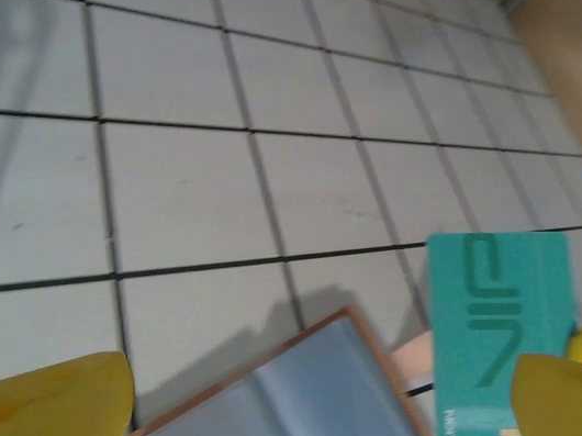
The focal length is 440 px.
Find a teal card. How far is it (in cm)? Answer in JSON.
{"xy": [503, 306], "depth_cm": 16.0}
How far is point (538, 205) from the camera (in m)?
0.463
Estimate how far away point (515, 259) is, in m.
0.163
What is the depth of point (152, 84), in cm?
29.2
